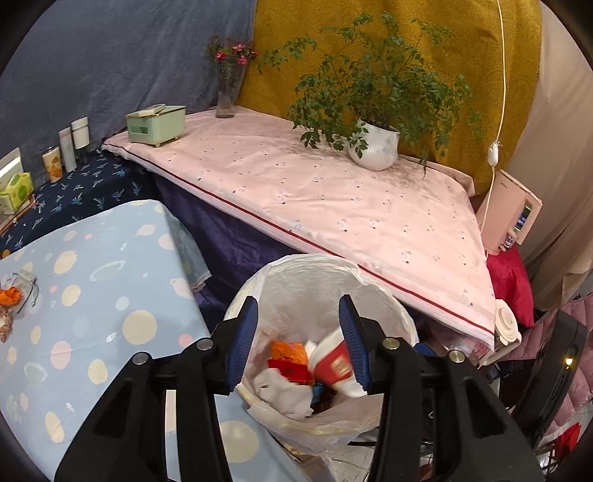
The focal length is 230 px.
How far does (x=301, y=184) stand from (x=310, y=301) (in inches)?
9.96

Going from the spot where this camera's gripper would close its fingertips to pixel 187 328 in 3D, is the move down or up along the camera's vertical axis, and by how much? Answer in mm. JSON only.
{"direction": "down", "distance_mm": 74}

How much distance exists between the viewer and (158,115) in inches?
20.19

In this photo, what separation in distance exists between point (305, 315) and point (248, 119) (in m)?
0.929

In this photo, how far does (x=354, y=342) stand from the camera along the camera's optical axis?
88 mm

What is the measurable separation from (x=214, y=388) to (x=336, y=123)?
0.670 meters

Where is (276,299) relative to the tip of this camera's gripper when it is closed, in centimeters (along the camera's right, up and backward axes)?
(-3.4, -6.0, -23.2)

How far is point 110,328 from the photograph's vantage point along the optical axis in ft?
0.688

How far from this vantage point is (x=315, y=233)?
1.201 feet

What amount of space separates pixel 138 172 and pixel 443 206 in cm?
100.2

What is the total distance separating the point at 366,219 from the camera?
0.429 metres

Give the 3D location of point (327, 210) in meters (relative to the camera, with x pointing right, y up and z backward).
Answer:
(0.056, 0.057, -0.426)

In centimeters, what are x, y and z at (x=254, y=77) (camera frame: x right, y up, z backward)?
(-21.8, 81.9, -91.7)

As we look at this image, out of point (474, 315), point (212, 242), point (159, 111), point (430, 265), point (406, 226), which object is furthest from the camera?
point (212, 242)

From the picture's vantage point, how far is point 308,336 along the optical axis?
43.8 cm

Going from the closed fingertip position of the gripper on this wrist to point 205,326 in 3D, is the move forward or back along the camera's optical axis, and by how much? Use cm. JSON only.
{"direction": "forward", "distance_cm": 13.2}

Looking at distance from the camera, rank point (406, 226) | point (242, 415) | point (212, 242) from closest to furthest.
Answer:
point (242, 415) < point (406, 226) < point (212, 242)

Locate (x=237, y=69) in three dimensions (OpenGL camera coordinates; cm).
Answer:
(-28.4, 81.6, -83.2)

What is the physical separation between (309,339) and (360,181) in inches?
15.92

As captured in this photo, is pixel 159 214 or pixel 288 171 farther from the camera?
pixel 288 171

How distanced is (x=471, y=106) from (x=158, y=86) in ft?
4.191

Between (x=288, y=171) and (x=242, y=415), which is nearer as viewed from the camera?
(x=242, y=415)

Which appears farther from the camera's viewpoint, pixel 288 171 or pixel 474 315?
pixel 288 171

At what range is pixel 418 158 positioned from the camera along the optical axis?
0.775m

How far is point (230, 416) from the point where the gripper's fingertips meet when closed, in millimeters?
168

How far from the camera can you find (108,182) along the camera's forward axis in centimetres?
54.5

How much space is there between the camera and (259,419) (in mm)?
173
